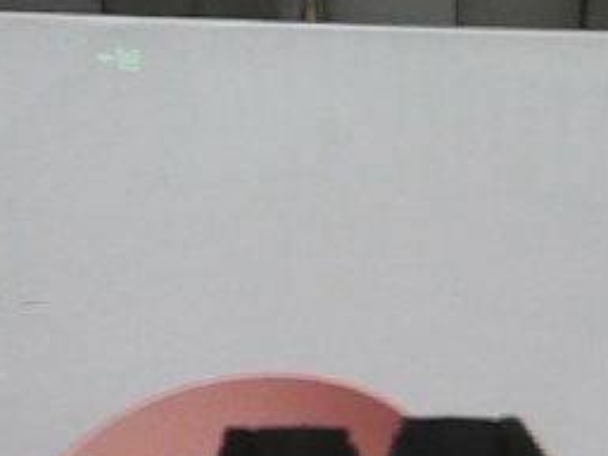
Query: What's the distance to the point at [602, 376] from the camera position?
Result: Approx. 19.8 inches
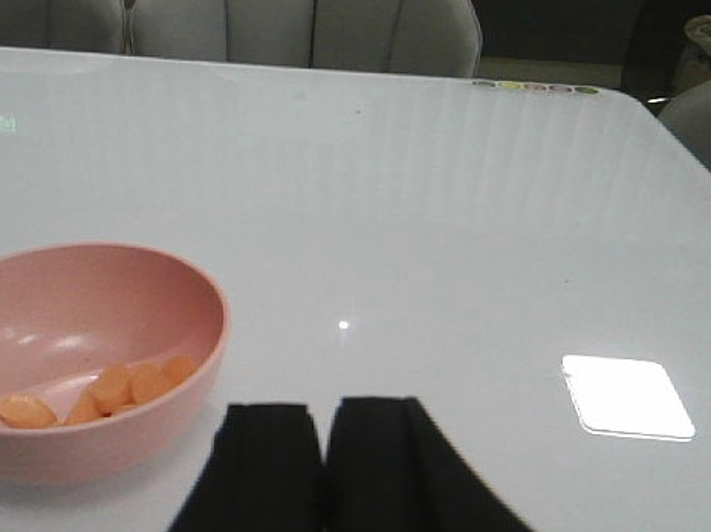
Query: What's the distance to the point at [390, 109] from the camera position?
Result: Approx. 29.8 inches
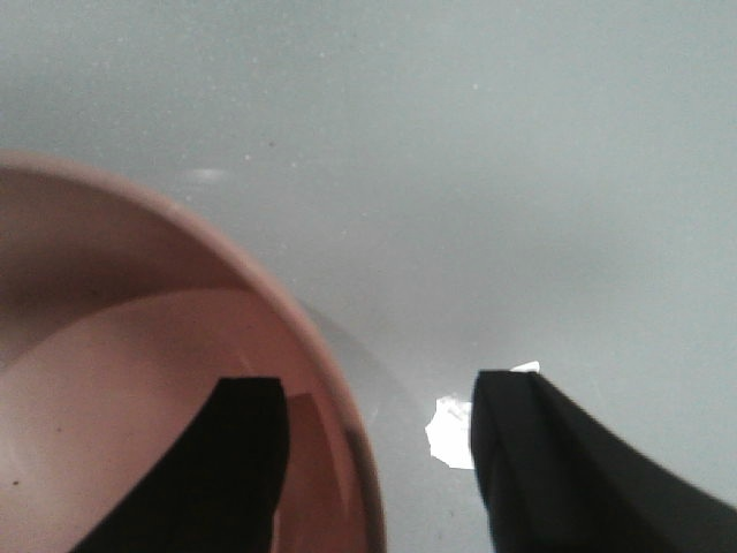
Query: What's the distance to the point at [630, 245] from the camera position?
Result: Approx. 6.0 inches
